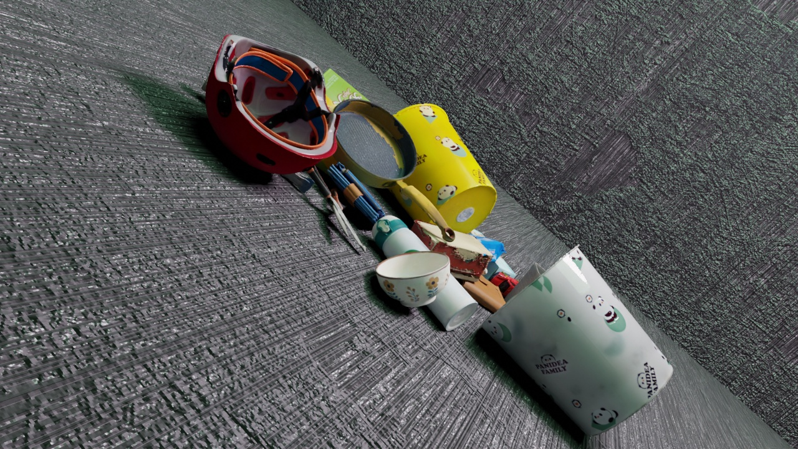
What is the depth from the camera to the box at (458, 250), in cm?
110.9
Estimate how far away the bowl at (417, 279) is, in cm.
87.1
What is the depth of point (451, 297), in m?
0.924
